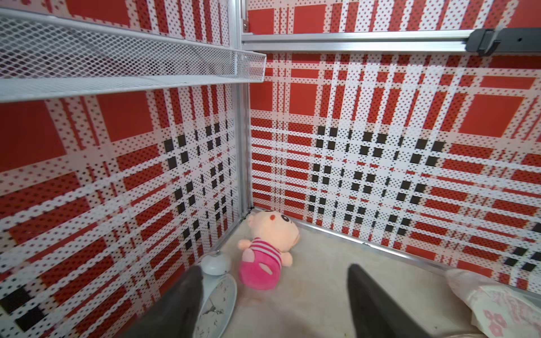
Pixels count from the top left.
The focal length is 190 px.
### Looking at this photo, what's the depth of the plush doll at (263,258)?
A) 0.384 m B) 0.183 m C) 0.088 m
A)

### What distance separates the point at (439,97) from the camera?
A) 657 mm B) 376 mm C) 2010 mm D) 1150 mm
B)

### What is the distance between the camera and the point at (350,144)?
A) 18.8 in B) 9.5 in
A)

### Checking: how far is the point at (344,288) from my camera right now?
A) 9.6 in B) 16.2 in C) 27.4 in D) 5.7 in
B)

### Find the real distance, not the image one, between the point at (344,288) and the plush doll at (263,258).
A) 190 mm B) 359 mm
A)

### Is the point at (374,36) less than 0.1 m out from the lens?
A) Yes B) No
B)

